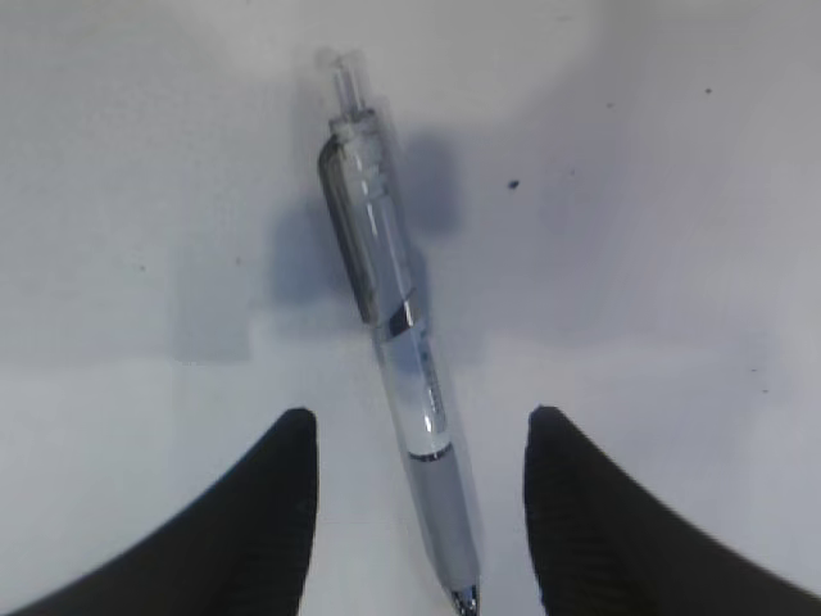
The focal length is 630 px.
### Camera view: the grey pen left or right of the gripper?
Left.

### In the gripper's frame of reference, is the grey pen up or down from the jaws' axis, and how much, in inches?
1.6 inches up.

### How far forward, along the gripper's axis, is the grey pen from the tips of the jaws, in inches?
Around 1.5 inches.

